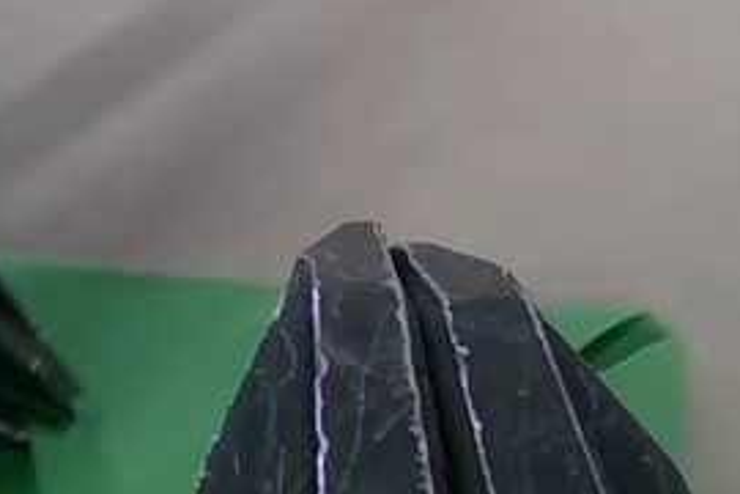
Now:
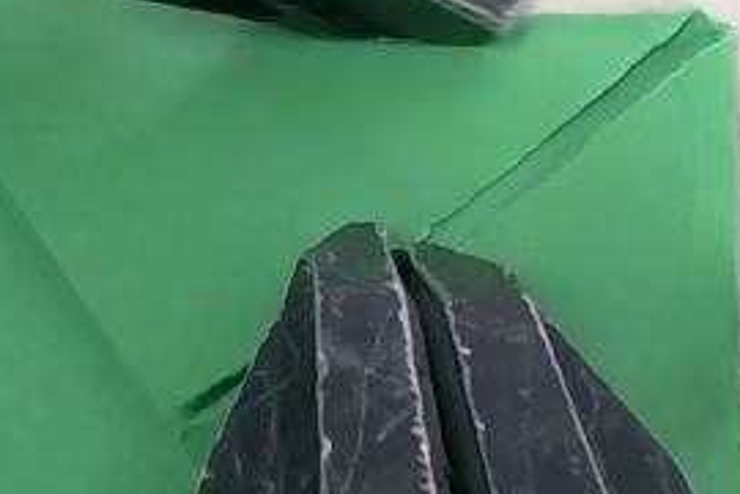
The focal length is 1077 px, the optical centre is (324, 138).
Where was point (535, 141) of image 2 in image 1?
hidden
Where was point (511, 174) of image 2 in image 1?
hidden
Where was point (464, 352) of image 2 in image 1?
on the gripper
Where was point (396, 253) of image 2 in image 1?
on the gripper
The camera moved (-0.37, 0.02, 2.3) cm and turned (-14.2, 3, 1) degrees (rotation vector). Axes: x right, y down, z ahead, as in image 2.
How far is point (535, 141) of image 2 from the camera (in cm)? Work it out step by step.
In image 1: hidden, so can't triangulate
Depth ≈ 10.6 cm
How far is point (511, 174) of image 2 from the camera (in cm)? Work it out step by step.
In image 1: hidden, so can't triangulate
Depth ≈ 10.4 cm
